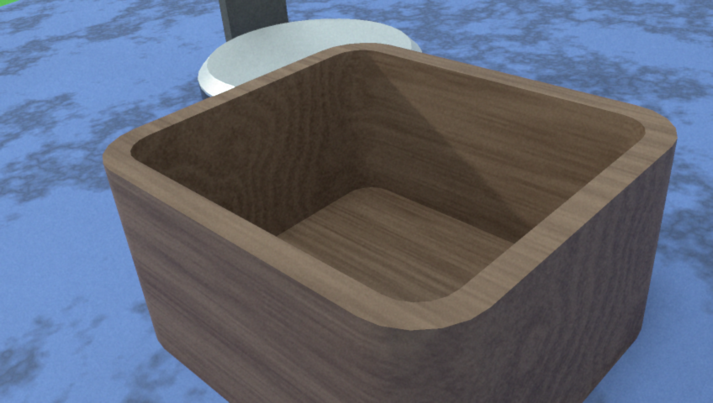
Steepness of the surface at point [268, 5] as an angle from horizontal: 90°
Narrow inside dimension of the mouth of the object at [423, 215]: 81mm
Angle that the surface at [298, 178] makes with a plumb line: 0°
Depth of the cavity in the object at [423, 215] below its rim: 47mm
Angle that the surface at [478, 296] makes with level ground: 0°
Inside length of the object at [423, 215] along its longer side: 92mm
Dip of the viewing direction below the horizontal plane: 32°
